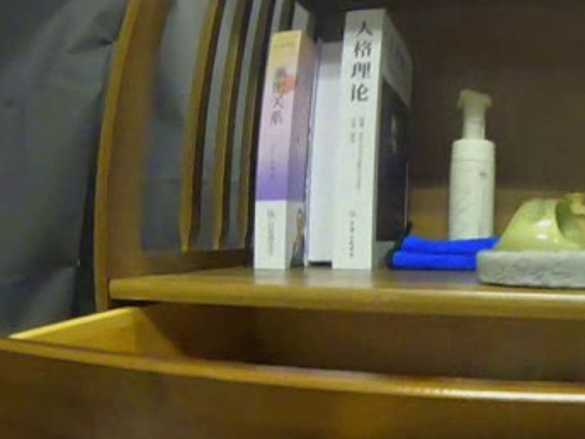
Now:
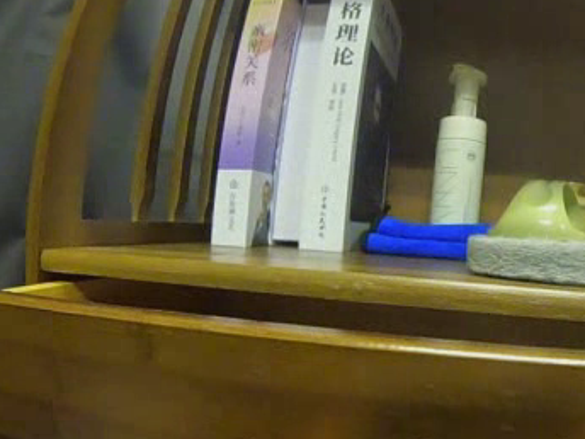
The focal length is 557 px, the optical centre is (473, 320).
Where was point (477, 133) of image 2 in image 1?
[486, 154]
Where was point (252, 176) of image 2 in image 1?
[286, 205]
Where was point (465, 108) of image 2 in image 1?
[473, 130]
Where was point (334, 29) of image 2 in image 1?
[348, 68]
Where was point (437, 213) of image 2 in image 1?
[455, 229]
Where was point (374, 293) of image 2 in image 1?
[399, 304]
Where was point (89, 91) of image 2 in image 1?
[137, 137]
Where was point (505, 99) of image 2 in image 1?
[511, 116]
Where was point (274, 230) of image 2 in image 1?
[309, 253]
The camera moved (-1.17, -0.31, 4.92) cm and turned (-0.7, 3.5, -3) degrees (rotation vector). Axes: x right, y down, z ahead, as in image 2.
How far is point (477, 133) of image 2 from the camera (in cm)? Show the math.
In image 1: (486, 154)
Lens distortion: too large to triangulate
Depth ≈ 45.3 cm
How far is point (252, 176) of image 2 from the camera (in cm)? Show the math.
In image 1: (286, 205)
Lens distortion: too large to triangulate
Depth ≈ 36.4 cm
